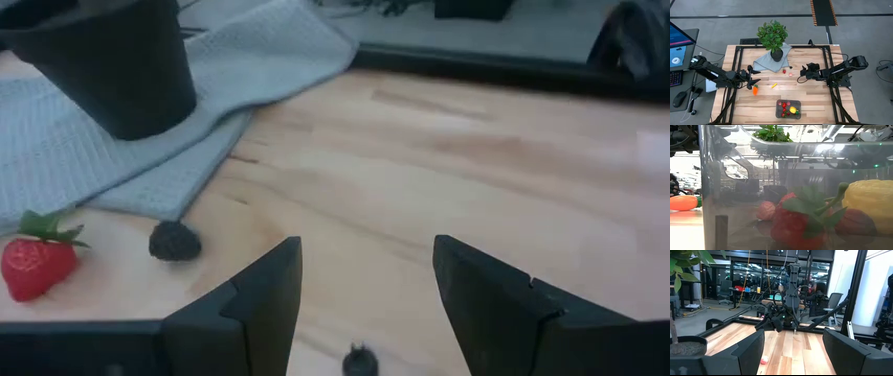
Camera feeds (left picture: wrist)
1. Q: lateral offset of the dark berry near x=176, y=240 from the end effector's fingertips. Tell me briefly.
Best guess: 9.8 cm to the left.
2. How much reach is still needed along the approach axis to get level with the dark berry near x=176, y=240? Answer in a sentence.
It's 6.8 cm.
